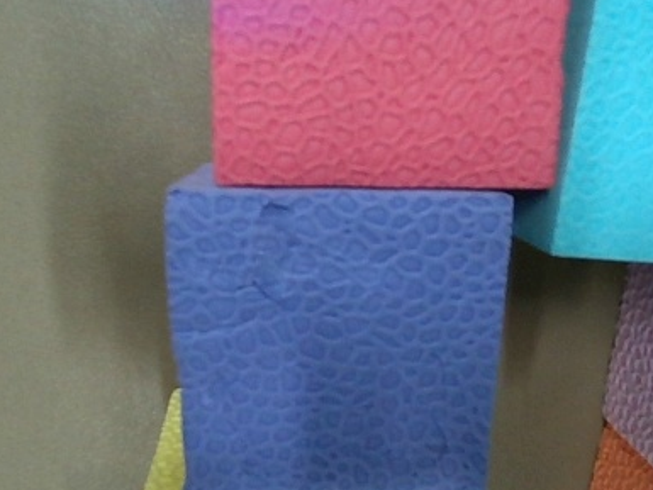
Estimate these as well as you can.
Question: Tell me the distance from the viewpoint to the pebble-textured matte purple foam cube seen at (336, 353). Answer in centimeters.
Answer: 11.1cm.

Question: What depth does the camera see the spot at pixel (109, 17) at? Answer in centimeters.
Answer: 15.9cm.

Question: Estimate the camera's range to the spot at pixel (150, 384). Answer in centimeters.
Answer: 17.8cm.

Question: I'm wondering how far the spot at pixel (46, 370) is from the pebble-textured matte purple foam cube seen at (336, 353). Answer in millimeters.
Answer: 100mm.

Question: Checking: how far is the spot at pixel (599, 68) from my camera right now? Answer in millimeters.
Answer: 108mm.

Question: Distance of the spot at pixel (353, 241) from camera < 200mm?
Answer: Yes.

